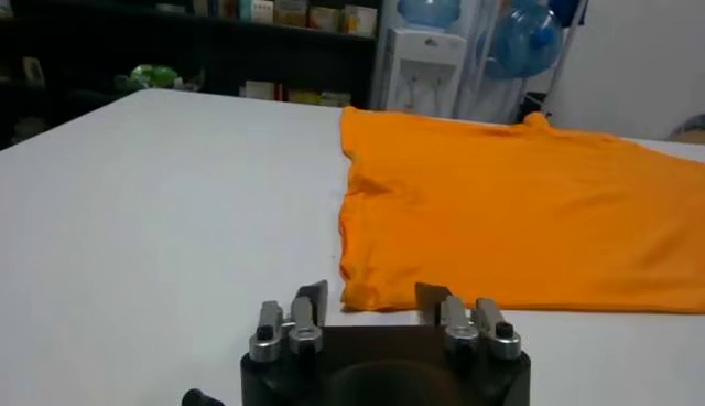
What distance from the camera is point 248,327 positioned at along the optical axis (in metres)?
0.200

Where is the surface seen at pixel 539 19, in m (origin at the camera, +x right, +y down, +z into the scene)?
(0.757, -0.769, 1.479)

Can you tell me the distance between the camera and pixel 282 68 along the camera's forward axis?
1.838 meters

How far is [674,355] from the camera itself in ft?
0.703

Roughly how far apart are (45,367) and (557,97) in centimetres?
226.2

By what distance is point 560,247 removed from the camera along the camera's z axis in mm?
302

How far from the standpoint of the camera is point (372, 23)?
1519mm

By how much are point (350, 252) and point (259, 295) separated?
0.070 meters

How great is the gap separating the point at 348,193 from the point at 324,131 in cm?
18.9

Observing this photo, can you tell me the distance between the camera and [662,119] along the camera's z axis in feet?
6.568

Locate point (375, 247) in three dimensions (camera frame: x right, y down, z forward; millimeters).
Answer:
(14, 31, 272)

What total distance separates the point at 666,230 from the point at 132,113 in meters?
0.644

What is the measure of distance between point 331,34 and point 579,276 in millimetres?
1499

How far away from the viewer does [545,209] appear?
36.4cm

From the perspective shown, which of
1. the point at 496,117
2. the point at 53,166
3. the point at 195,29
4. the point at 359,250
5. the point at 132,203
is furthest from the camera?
the point at 496,117

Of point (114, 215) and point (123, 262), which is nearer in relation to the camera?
point (123, 262)

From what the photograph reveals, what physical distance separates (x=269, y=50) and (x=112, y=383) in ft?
6.134

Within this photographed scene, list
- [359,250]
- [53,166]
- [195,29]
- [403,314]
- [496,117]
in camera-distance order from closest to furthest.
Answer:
[403,314]
[359,250]
[53,166]
[195,29]
[496,117]

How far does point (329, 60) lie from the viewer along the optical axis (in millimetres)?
1821

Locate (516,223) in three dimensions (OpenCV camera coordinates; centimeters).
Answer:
(14.8, 1.6, 33.2)

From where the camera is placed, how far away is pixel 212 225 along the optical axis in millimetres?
281

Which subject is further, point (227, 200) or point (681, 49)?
point (681, 49)
